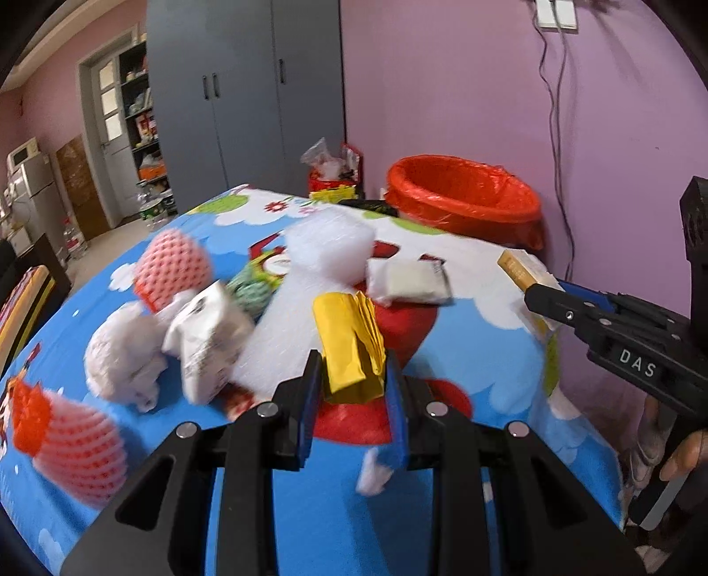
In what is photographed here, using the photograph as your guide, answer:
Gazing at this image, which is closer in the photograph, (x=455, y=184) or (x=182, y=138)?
(x=455, y=184)

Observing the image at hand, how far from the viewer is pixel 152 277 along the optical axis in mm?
181

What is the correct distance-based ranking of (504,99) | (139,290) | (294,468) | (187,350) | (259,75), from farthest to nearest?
(259,75), (504,99), (139,290), (187,350), (294,468)

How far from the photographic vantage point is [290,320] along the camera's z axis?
0.535ft

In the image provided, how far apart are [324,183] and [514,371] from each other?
148.7 centimetres

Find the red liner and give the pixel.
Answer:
(465,199)

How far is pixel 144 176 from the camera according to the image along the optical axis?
65.84 inches

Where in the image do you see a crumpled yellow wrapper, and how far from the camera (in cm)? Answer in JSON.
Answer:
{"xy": [349, 346], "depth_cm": 11.3}

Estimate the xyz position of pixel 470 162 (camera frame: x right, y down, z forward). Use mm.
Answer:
(241, -265, 481)

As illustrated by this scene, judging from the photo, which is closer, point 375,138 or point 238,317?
point 238,317

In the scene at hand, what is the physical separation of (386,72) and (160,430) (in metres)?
1.22

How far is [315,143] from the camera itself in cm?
156.2

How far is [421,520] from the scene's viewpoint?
108 millimetres

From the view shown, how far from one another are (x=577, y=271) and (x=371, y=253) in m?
0.39

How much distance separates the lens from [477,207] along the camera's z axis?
31.0 cm

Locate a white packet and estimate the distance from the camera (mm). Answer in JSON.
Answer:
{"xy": [407, 281], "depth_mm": 223}

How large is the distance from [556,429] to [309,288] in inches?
11.04

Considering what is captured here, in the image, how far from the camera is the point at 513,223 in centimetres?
31.4

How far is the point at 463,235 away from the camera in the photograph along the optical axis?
343 millimetres

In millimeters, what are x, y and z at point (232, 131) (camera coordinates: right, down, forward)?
(-741, -979, 1341)

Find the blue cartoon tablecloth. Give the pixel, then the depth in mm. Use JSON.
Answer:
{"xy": [486, 354], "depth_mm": 190}
